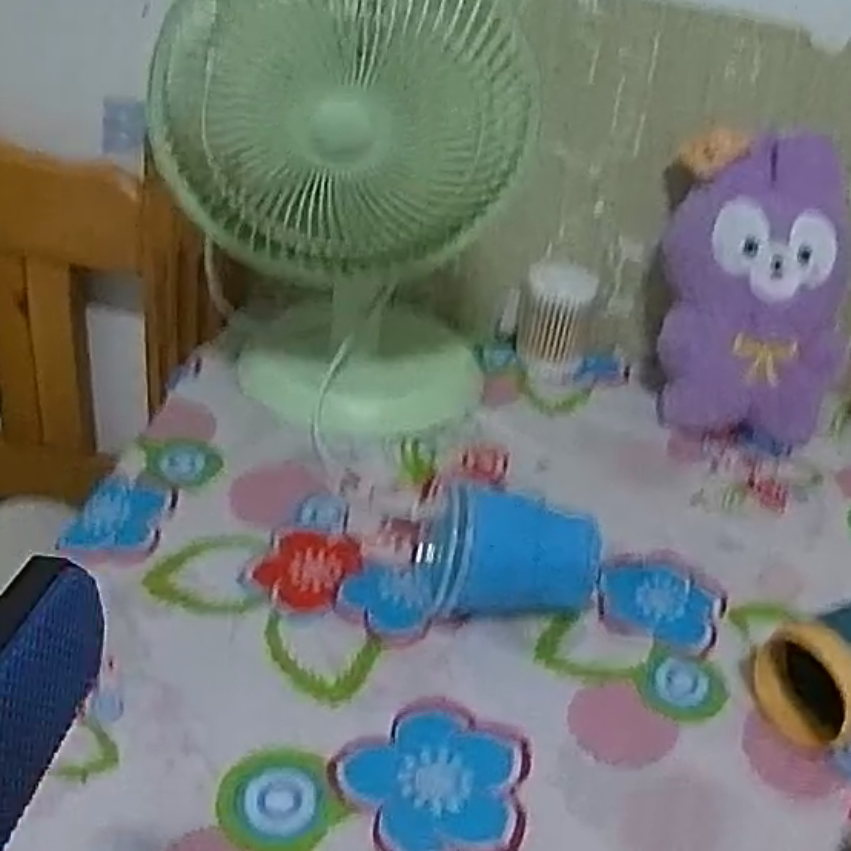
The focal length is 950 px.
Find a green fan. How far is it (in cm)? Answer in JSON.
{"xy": [344, 79], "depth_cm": 47.5}
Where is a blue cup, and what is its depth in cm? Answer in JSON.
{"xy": [498, 550], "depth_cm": 43.7}
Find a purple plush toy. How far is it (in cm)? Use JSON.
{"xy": [754, 245], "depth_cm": 63.6}
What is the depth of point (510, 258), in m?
0.737
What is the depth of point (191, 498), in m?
0.520
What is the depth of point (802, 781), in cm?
37.9
